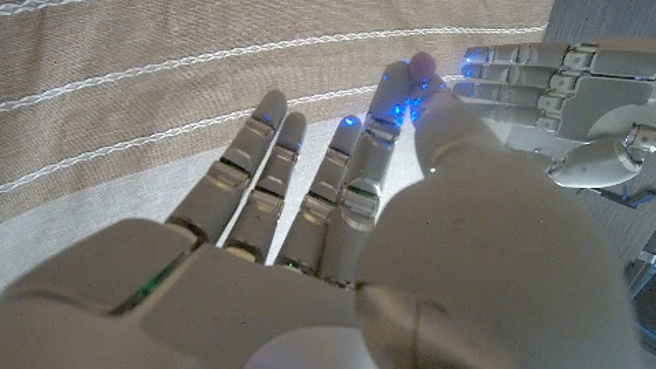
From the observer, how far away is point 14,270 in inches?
20.87

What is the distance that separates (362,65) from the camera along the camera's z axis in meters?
0.675

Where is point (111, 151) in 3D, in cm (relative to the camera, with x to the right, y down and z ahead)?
(-38.0, -5.3, 52.6)

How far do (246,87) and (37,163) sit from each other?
0.360 m

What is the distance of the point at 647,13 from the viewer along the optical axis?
1.163m

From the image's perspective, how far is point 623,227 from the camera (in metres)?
1.540

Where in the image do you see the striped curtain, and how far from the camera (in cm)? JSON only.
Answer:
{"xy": [36, 58], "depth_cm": 42.9}

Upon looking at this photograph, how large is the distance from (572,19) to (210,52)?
1.515 m

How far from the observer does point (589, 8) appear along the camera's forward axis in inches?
50.21

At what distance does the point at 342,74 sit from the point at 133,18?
38.3 cm

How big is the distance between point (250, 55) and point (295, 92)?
11.0 centimetres

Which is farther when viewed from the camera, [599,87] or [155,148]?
[155,148]

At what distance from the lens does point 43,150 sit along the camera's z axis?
47.9 cm

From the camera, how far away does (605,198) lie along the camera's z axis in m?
1.570

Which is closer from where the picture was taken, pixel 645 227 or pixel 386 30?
pixel 386 30

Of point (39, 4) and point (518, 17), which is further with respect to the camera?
point (518, 17)

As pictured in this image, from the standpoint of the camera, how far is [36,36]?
0.420 metres

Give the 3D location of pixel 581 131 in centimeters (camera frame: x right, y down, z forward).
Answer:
(25.0, -4.9, 31.6)
